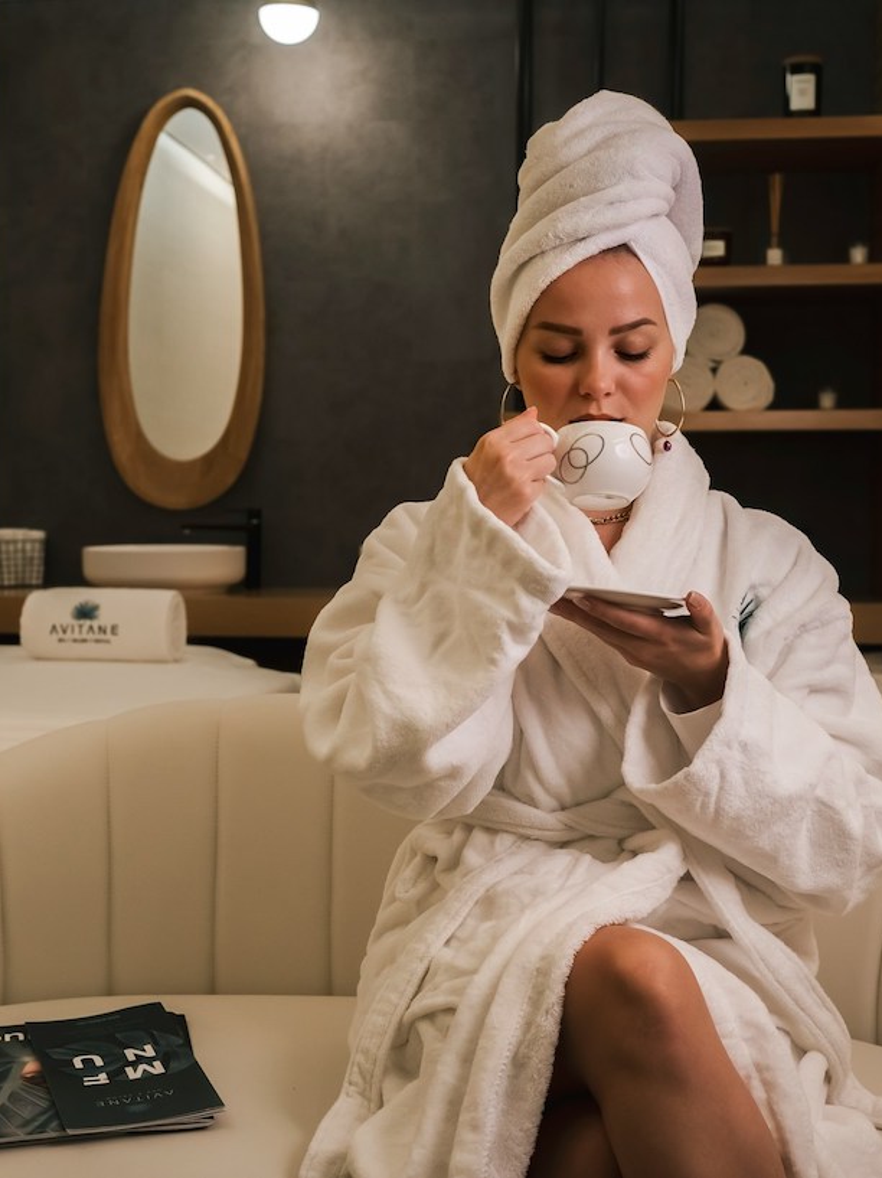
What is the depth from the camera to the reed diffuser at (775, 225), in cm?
405.1
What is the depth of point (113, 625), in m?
3.537
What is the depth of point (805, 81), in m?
3.965
